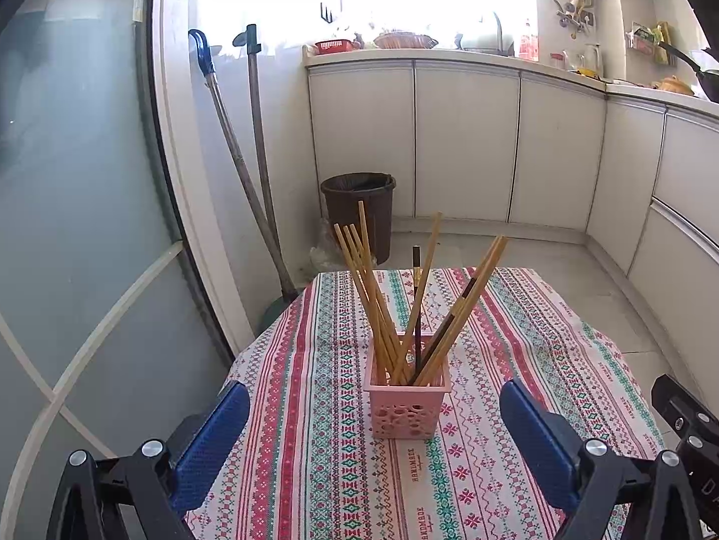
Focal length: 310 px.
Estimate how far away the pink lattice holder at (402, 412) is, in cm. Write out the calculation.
True size ~ 7.4 cm
Edge pixels: (365, 388), (450, 391)
Size in the image = sqrt((450 - 365)**2 + (391 - 388)**2) = 85 px
Distance from the camera = focal length * true size / size in the image = 310 * 7.4 / 85 = 27.0 cm
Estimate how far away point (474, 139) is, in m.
1.012
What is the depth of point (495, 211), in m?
1.184
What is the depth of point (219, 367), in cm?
44.6
